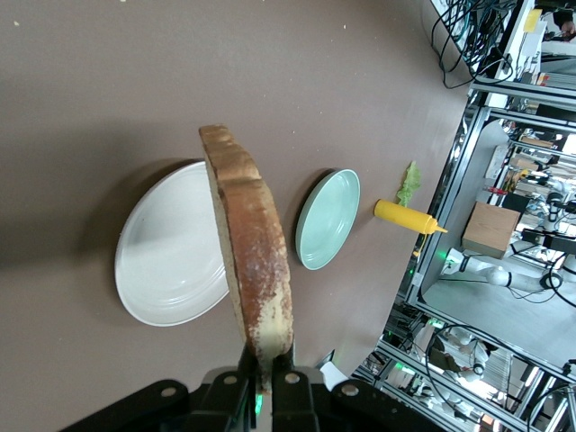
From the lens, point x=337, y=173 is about 0.610m away.
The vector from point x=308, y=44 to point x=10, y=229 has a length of 0.393m.
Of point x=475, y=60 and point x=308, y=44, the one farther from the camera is point x=475, y=60.
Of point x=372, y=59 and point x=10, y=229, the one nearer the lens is point x=10, y=229.
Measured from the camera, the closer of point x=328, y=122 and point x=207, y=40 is point x=207, y=40.
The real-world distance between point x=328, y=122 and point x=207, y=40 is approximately 0.281m.
